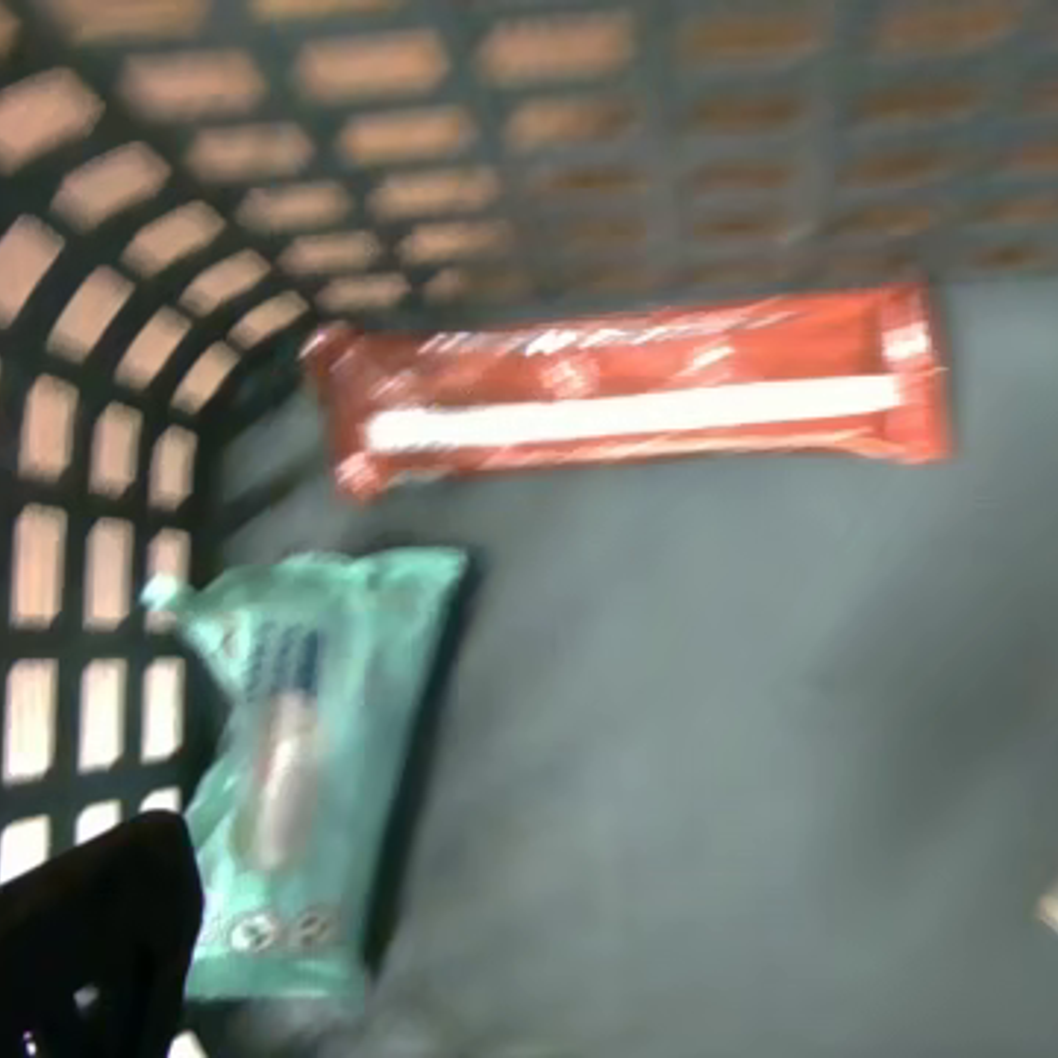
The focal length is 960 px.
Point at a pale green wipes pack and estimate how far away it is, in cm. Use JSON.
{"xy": [315, 627], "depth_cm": 24.8}
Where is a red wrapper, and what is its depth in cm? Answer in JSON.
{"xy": [800, 371], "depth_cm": 26.9}
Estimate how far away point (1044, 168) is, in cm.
21.9
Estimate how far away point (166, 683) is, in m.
0.260
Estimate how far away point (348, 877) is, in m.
0.250
